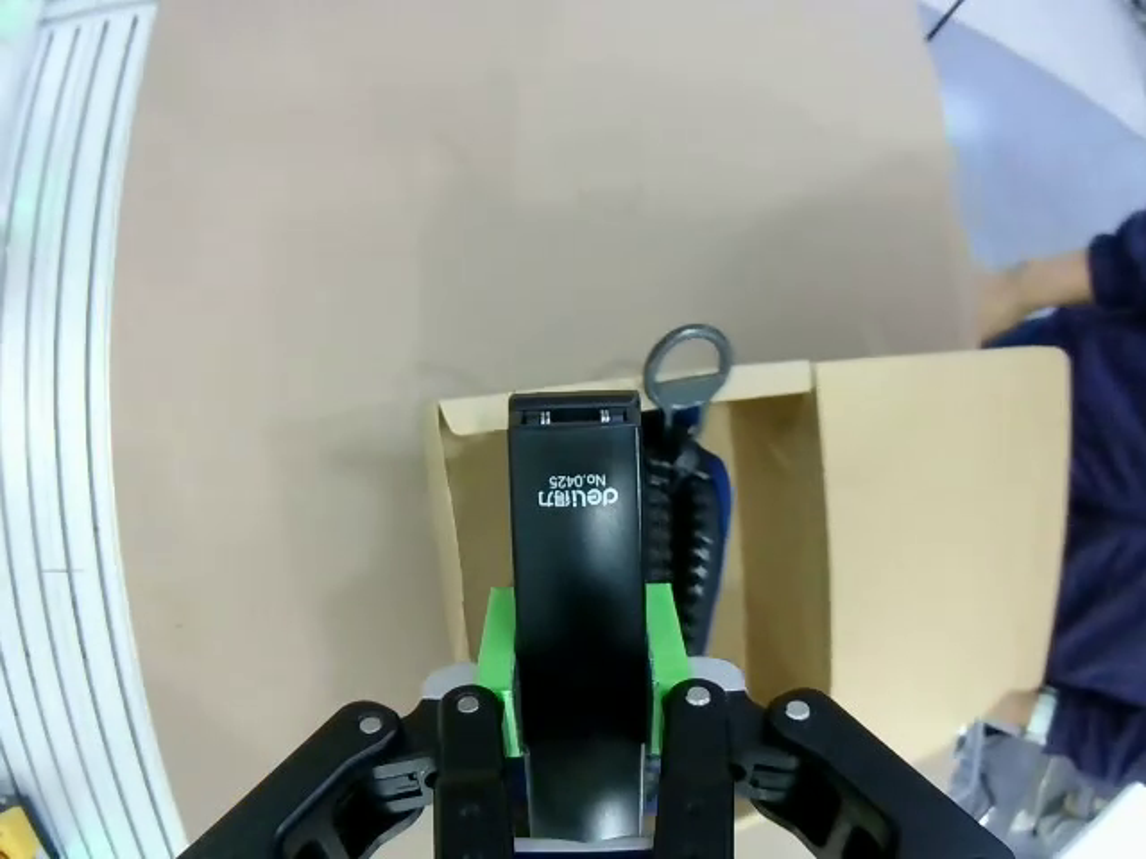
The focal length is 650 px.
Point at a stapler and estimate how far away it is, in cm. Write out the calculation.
Position in the image: (577, 539)
Opposite edges: (515, 618), (645, 615)
Apparent size = √((645 − 515)² + (618 − 615)²) = 130 px
Actual size ≈ 2.6 cm
Depth = focal length × actual size ÷ apparent size = 650 × 2.6 ÷ 130 = 13.0 cm
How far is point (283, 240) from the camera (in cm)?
31.1
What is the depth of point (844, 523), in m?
0.31
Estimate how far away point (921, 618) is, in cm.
32.7
